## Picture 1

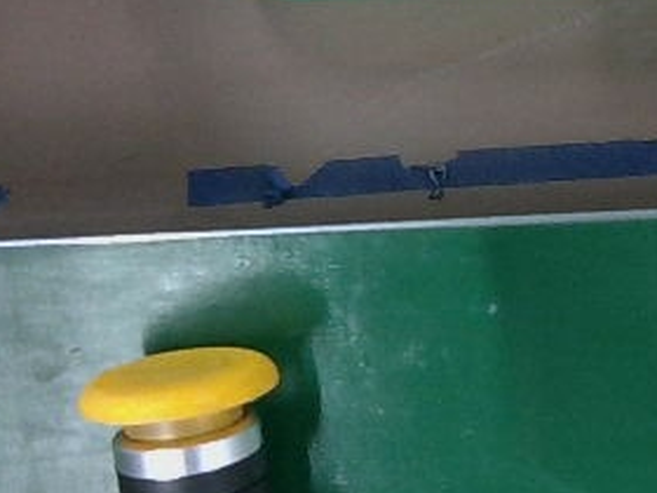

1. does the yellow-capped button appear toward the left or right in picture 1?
left
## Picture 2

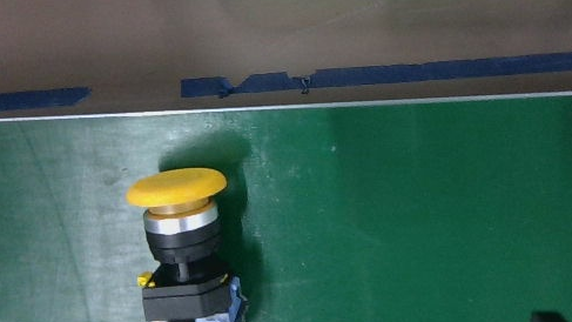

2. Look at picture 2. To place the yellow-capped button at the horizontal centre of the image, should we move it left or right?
right
